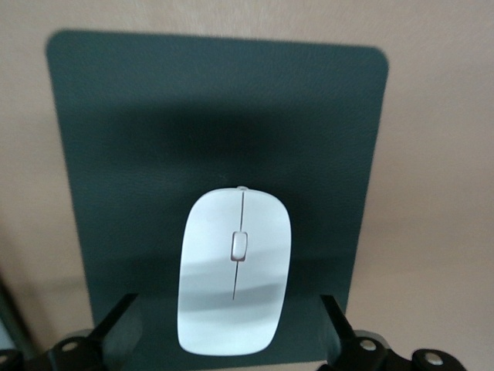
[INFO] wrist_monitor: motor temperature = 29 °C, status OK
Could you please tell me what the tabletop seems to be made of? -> Possibly light wood or laminate
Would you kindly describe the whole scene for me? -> A white computer mouse with a scroll wheel rests on a dark green mat with rounded corners. The mat lies on a light beige surface, and the black fingers of a gripper reach in from the bottom corners of the view.
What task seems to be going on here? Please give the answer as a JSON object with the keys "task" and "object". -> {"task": "possibly reaching to pick up or move an object", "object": "white computer mouse"}
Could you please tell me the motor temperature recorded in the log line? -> The recorded motor temperature is 29 °C.
how far is the white mouse seen at (x=235, y=270) in front of gripper along the direction its pointing
(in centimetres) -> 1.2 centimeters
